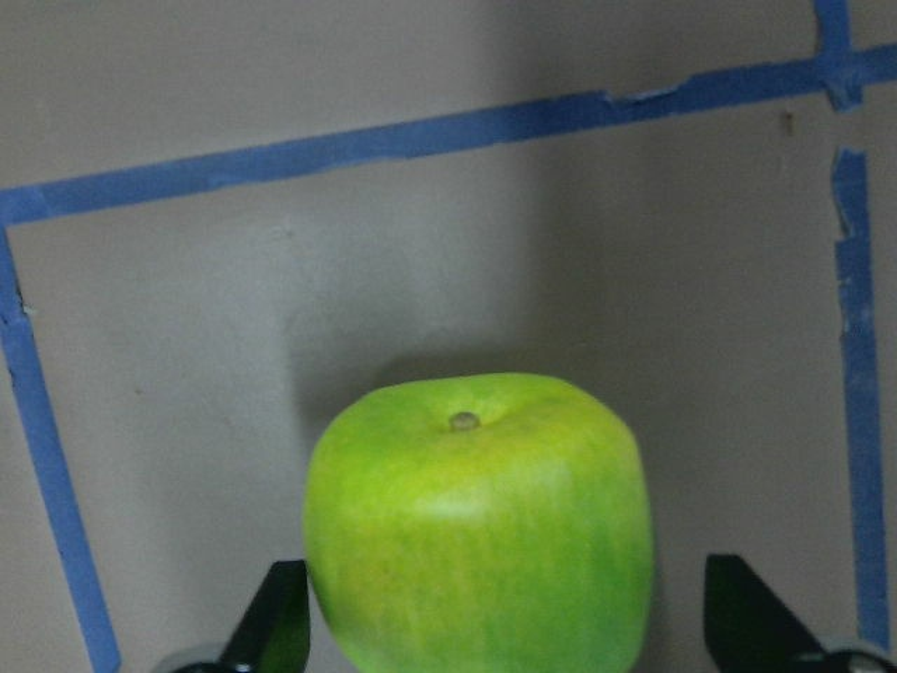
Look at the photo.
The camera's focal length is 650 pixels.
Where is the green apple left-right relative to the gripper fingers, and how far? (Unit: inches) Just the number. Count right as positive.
-0.3
